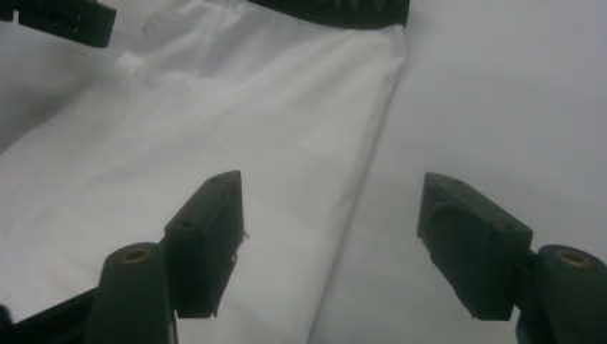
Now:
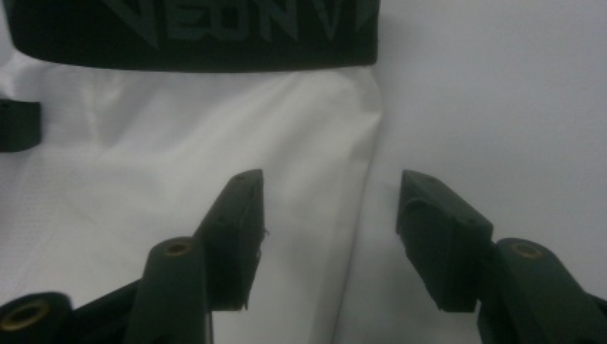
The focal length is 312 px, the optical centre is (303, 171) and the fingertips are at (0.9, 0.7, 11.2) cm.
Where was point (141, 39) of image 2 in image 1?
out of view
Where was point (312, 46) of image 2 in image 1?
[366, 11]
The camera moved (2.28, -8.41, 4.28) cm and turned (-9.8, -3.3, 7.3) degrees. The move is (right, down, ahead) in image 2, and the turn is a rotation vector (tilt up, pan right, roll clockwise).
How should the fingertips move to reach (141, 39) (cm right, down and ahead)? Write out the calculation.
Match in image 1: out of view, so can't triangulate
Estimated depth ≈ 12.3 cm
Right of the camera = (x − centre x) × depth ÷ focal length = (141 − 303) × 12.3 ÷ 312 = -6.4 cm
Down from the camera = (y − centre y) × depth ÷ focal length = (39 − 171) × 12.3 ÷ 312 = -5.2 cm
Offset = (right, down, depth) − fingertips = (-6.4, -5.2, 12.3) − (0.9, 0.7, 11.2) = (-7.3, -5.9, 1.1) cm
Is that point where the fingertips would close? no
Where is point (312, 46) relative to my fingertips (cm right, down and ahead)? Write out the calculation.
Match in image 1: (366, 11)
Lens distortion: small
Without the rotation = (366, 11) rotated by (9.8, 3.3, -7.3) degrees = (366, -75)
Disparity in y = -75 − 46 = -121 px
Pixels from centre = -75 − 171 = -246 px
Depth = (focal length × move down − pixels from centre × move ahead) ÷ disparity = (312 × (-8.41) − (-246) × 4.28) ÷ (-121) = (-2623.92 − (-1052.88)) ÷ (-121) = -1571.04 ÷ (-121) = 13.0 cm
Right of the camera = (x − centre x) × depth ÷ focal length = (312 − 303) × 13.0 ÷ 312 = 0.4 cm
Down from the camera = (y − centre y) × depth ÷ focal length = (46 − 171) × 13.0 ÷ 312 = -5.2 cm
Offset = (right, down, depth) − fingertips = (0.4, -5.2, 13.0) − (0.9, 0.7, 11.2) = (-0.5, -5.9, 1.8) cm
Is that point where the fingertips would close? no
